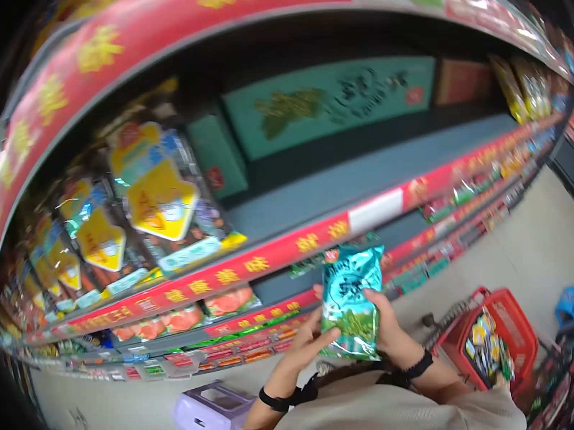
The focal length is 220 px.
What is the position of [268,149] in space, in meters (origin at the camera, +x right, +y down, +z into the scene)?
(-0.030, -0.099, 0.322)

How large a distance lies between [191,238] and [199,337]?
36.4 cm

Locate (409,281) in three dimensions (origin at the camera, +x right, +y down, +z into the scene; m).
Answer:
(0.652, 0.361, 1.020)

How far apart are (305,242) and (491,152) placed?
1.290ft

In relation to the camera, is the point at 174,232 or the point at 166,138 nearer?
the point at 166,138

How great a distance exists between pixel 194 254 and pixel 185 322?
306mm

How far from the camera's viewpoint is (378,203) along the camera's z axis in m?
0.253

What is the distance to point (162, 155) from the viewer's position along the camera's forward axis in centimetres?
18.4

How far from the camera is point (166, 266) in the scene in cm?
22.9

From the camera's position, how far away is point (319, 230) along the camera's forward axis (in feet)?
0.836

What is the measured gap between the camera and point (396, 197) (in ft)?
0.840

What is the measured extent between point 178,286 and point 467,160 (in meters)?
0.464

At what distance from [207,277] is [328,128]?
277 millimetres

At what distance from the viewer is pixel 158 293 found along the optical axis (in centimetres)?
24.5

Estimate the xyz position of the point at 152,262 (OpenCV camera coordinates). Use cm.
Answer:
(-16.4, 5.7, 22.7)

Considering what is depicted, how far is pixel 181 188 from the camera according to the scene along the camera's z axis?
0.658 ft

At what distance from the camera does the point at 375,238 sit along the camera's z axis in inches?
18.29

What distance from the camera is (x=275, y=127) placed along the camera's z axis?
300 mm

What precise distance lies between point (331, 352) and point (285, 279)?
0.683ft
